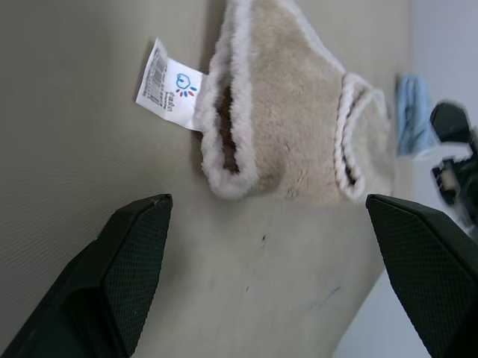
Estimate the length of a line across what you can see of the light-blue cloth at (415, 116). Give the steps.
Actual size: about 13.1 cm
Edge pixels: (415, 75), (416, 153)
Size in the image = sqrt((416 - 415)^2 + (153 - 75)^2) = 78 px
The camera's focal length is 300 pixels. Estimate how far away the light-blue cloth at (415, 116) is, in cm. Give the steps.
Depth = focal length * actual size / size in the image = 300 * 13.1 / 78 = 50.4 cm
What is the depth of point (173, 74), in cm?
11.6
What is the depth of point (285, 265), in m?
0.20
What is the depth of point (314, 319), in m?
0.24
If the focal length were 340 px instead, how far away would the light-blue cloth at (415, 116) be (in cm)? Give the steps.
Depth = focal length * actual size / size in the image = 340 * 13.1 / 78 = 57.1 cm
